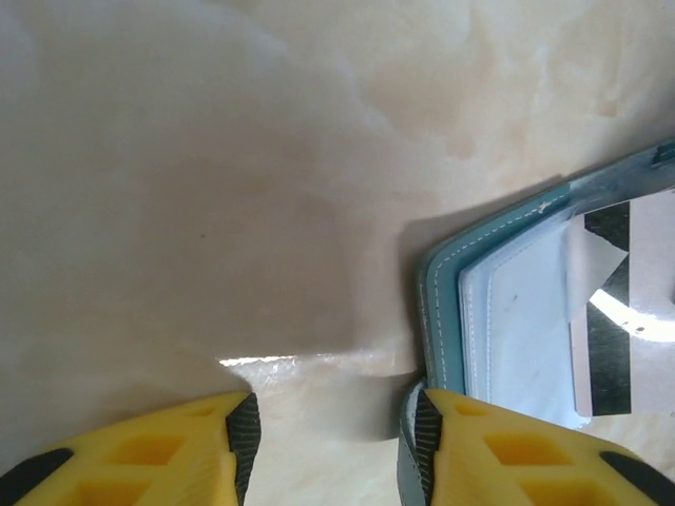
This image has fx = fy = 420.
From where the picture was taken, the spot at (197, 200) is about 7.2 centimetres away.
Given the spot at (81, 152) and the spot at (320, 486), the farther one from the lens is the spot at (320, 486).
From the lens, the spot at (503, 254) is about 10.6 centimetres away.
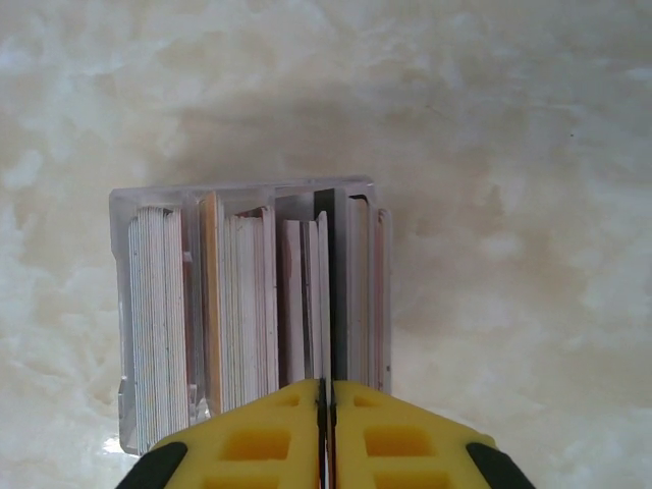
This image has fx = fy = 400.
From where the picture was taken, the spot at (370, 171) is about 18.4 centimetres away.
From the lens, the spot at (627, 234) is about 17.3 centimetres away.
